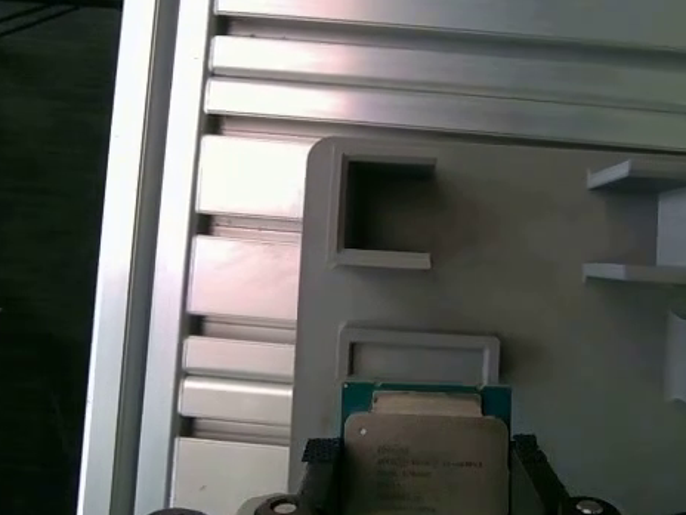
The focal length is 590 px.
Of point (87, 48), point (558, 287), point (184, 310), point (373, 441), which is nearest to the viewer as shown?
point (373, 441)

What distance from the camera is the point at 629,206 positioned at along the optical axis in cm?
21.5

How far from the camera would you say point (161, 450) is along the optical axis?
0.240 m

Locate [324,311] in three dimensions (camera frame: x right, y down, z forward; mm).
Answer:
(-7, 20, 226)

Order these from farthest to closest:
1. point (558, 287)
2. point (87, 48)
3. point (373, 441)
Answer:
point (87, 48), point (558, 287), point (373, 441)

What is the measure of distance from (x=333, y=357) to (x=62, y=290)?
1.040 metres

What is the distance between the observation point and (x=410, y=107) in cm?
22.9

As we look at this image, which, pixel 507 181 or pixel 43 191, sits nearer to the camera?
pixel 507 181

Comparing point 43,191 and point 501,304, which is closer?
point 501,304

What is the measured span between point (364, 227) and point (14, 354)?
1.117 metres

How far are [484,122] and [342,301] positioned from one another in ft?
0.293

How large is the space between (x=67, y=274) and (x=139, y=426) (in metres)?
0.984

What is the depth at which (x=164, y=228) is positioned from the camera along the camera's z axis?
239 mm

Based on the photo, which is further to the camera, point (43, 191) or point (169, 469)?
point (43, 191)

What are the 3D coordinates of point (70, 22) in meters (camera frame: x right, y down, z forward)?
(-0.517, -0.446, 1.129)

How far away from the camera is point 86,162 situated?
1129 millimetres

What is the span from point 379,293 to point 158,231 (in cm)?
9.1

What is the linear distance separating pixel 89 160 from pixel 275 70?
39.61 inches

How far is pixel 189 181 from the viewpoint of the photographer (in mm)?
237

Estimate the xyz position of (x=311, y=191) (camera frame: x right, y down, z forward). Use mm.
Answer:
(-12, -25, 227)

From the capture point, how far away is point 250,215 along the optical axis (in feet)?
0.773

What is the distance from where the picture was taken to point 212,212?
23.7 centimetres

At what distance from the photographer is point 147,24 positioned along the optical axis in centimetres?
23.7
